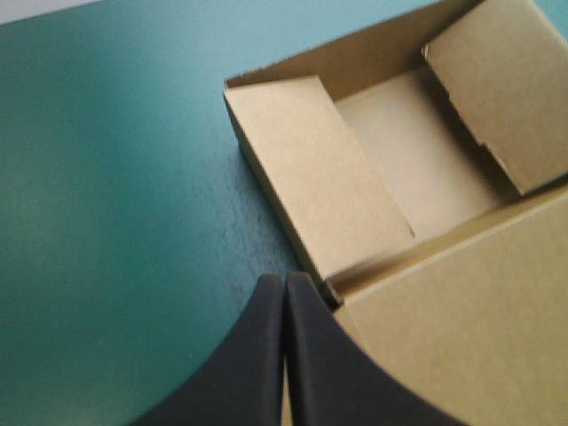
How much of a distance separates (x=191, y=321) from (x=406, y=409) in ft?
1.21

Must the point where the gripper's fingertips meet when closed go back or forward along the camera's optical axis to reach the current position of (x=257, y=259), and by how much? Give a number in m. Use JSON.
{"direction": "forward", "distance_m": 0.304}

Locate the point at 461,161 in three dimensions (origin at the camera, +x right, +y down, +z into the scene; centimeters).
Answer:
(18.6, -3.1, 45.6)

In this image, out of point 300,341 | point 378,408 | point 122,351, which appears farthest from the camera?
point 122,351

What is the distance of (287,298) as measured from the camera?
0.10 metres

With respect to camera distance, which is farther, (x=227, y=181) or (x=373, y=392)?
(x=227, y=181)

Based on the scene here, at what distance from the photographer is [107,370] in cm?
39.2

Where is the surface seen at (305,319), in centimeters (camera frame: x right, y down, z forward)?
(0.5, 2.7, 9.1)

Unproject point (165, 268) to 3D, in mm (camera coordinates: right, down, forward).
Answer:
(-110, 74, 422)

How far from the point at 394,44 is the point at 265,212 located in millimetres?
200

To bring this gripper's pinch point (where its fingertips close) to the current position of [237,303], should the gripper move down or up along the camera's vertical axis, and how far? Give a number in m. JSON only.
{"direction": "down", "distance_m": 0.074}

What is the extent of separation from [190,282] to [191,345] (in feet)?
0.18

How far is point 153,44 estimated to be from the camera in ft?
1.68

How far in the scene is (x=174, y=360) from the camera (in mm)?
394

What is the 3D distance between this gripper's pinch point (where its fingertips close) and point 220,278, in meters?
0.31

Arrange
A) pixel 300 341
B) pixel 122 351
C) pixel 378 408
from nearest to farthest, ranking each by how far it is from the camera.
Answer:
pixel 378 408 → pixel 300 341 → pixel 122 351

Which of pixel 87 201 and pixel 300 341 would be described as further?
pixel 87 201

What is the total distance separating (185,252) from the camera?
1.402 feet

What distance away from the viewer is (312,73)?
386 millimetres

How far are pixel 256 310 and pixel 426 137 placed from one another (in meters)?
0.41

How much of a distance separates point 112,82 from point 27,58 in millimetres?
106

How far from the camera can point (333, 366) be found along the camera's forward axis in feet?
0.24

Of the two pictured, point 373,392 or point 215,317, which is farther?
point 215,317

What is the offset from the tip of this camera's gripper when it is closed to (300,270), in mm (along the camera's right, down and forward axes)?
(17, 44, 300)

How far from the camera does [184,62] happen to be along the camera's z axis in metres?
0.50

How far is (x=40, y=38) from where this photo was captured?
0.52m

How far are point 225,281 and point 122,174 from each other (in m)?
0.16
